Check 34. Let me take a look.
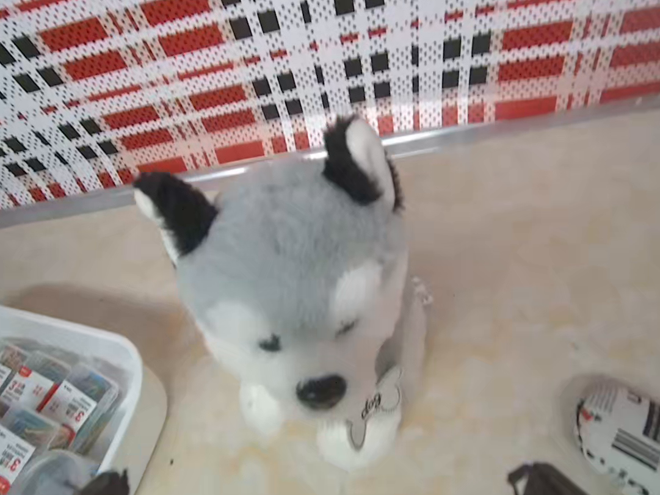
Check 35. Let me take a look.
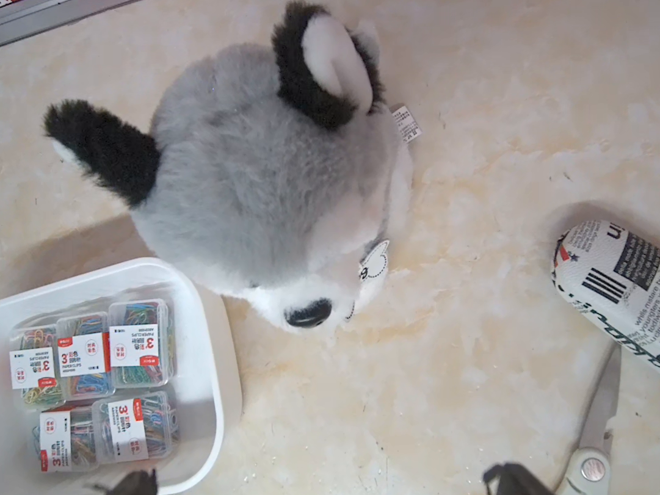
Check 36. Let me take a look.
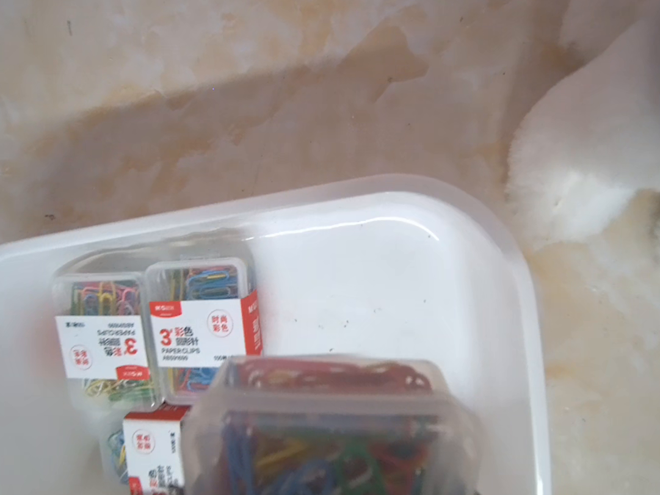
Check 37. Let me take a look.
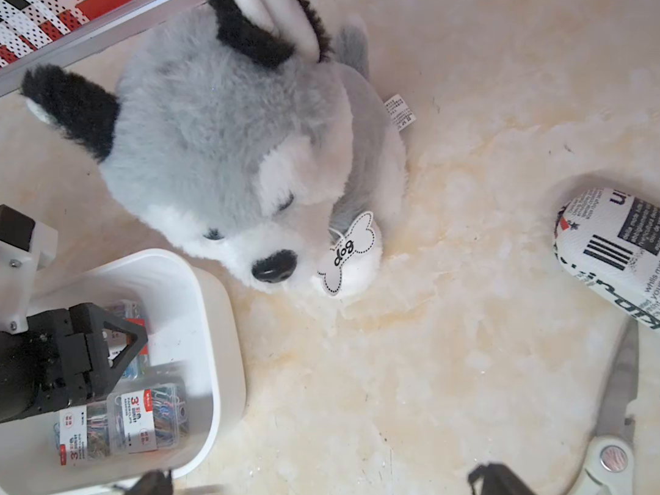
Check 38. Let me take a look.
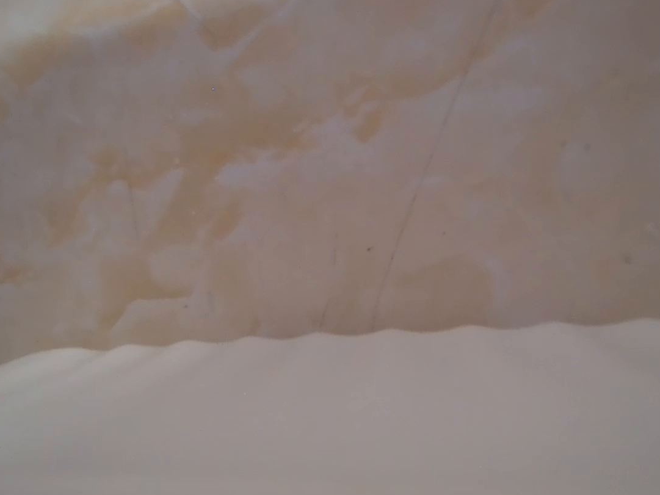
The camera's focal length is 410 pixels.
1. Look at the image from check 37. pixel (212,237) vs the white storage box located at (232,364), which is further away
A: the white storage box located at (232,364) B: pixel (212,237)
A
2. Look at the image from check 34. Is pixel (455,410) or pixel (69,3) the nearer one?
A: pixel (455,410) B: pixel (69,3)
A
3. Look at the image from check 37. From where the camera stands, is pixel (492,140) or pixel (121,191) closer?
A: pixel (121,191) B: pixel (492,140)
A
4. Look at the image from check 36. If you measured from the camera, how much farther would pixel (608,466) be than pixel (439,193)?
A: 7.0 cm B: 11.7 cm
A
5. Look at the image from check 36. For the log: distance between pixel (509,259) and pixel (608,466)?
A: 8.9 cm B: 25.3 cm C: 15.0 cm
C
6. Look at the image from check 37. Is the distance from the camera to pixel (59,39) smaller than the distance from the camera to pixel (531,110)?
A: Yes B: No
B
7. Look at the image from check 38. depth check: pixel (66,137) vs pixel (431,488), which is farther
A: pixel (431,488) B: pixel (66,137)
B
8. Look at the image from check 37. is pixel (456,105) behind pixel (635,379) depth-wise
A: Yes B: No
A
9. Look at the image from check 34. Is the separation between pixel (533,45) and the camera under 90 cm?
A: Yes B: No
A
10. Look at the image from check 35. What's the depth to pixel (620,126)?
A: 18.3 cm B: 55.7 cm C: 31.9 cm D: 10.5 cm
C
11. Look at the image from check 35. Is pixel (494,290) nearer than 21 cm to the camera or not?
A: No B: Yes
A
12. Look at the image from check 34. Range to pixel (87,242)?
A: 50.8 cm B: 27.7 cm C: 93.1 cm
A
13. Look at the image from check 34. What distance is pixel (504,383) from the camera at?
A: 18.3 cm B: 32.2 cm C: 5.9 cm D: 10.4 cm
B
